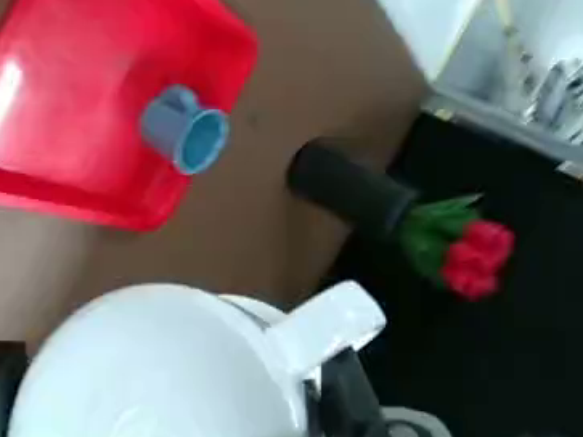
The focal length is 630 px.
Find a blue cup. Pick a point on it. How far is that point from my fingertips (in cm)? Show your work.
Where the fingertips would meet: at (175, 359), depth ≈ 15.6 cm
Blue cup: at (182, 130), depth ≈ 63.5 cm
Ahead = object depth − fingertip depth = 63.5 − 15.6 = 47.9 cm
Right of the fingertips ≈ -1.8 cm
Down from the fingertips ≈ -7.7 cm
Straight-line distance = √(ahead² + right² + down²) = √(47.9² + (-1.8)² + (-7.7)²) = 48.5 cm
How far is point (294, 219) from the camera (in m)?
1.115
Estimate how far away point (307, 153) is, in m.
1.003
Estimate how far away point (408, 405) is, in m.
1.184
